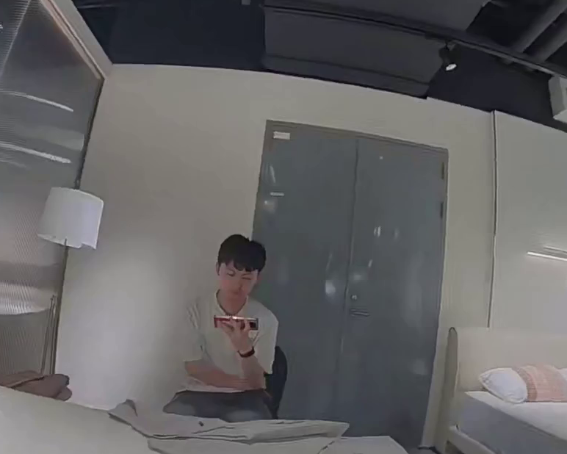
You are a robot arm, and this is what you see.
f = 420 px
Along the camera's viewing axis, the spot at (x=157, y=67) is 3.24 m out.
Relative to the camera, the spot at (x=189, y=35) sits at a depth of 3.31 m.
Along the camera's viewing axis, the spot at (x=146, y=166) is 3.04 m out.
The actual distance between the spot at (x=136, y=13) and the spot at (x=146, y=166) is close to 1.55 m.
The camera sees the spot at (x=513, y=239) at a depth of 3.08 m.
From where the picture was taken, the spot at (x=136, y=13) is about 3.36 m away.
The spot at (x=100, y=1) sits 3.36 m from the camera.
